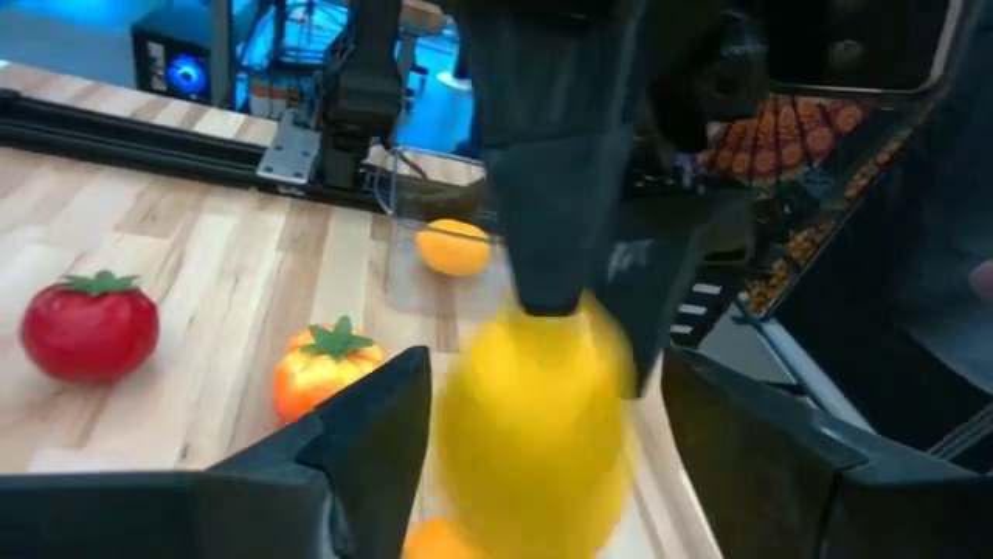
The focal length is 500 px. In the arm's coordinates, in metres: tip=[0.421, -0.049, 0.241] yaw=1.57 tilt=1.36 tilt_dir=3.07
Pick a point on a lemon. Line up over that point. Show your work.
Lemon: pixel (534, 420)
Going straight down, the gripper lands at: (547, 372)
Error right in the picture ~ -0.001 m
Error up in the picture ~ -0.007 m
Picture right, in the arm's axes = (cos(yaw), sin(yaw)) = (cos(1.57), sin(1.57)) = (0.001, 1.000)
Picture up, in the arm's axes = (-sin(yaw), cos(yaw)) = (-1.000, 0.001)
Move = error right * picture right + error up * picture up = -0.001 * (0.001, 1.000) + (-0.007) * (-1.000, 0.001) = (0.007, -0.001) m
Target = tip + move = (0.421, -0.049) + (0.007, -0.001) = (0.428, -0.050) m
Distance to move = sqrt(0.007**2 + (-0.001)**2) = 0.007 m
Lined up before moving (within 0.02 m)? 0.007 < 0.02, so yes
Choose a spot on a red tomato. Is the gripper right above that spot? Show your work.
Red tomato: pixel (90, 326)
Going straight down, the gripper lands at: (547, 372)
Error right in the picture ~ -0.213 m
Error up in the picture ~ 0.155 m
Picture right, in the arm's axes = (cos(yaw), sin(yaw)) = (cos(1.57), sin(1.57)) = (0.001, 1.000)
Picture up, in the arm's axes = (-sin(yaw), cos(yaw)) = (-1.000, 0.001)
Move = error right * picture right + error up * picture up = -0.213 * (0.001, 1.000) + 0.155 * (-1.000, 0.001) = (-0.155, -0.213) m
Target = tip + move = (0.421, -0.049) + (-0.155, -0.213) = (0.266, -0.262) m
Distance to move = sqrt((-0.155)**2 + (-0.213)**2) = 0.263 m
Lined up (within 0.02 m)? 0.263 >= 0.02, so no
